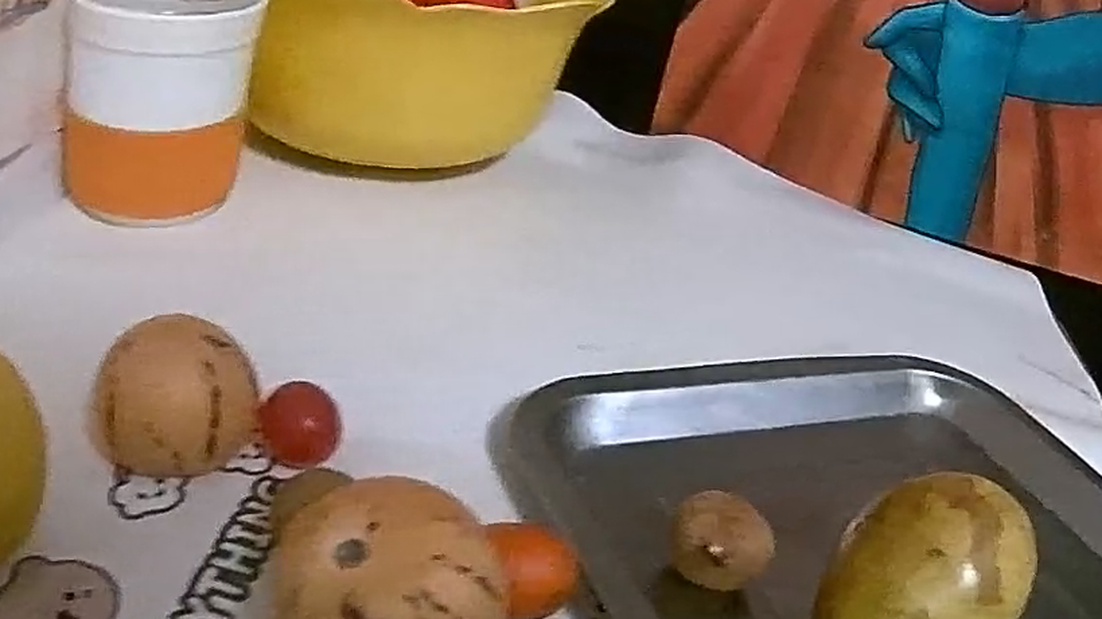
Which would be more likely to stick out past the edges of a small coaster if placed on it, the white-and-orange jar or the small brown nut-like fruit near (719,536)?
the white-and-orange jar
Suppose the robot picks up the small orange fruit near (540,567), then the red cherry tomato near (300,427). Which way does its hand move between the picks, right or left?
left
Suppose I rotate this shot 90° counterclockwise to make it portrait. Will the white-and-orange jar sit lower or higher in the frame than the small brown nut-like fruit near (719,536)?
lower
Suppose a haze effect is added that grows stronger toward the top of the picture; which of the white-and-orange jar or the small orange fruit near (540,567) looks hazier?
the white-and-orange jar
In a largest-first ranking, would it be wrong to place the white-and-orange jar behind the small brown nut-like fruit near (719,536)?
yes
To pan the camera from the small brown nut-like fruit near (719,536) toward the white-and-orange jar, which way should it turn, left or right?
left
